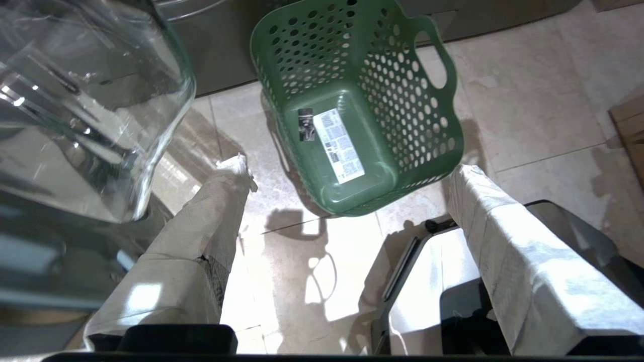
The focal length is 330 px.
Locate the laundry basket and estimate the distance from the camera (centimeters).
(x=402, y=101), 68.6cm
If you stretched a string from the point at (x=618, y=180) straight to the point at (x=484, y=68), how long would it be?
Straight line: 45.5cm.
